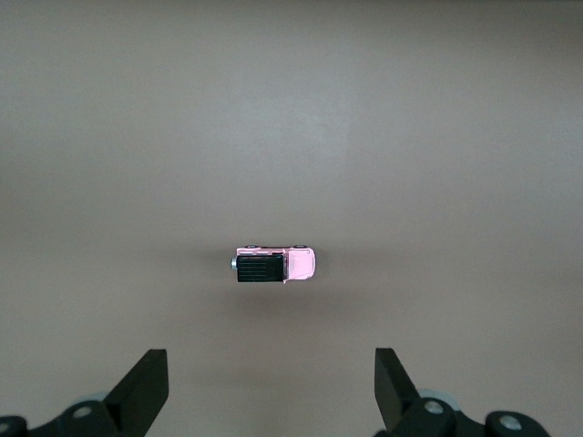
**Question:** To make 'the pink jeep toy is ___ the camera than the grey round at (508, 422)' true, which would you put in the blank, farther from or closer to?
**Answer:** farther from

**Question:** Suppose the grey round and a cup placed at the exact middle of the image trade positions. Which way does the cup travel, left or right?
**Answer:** right

**Question:** Suppose a light puff of air blows the pink jeep toy slightly toward the camera's left. Do the pink jeep toy and the grey round end up closer together or further apart?
**Answer:** further apart

**Question:** If you set aside whichever of the grey round and the pink jeep toy is farther from the camera, is the grey round what remains?
**Answer:** yes

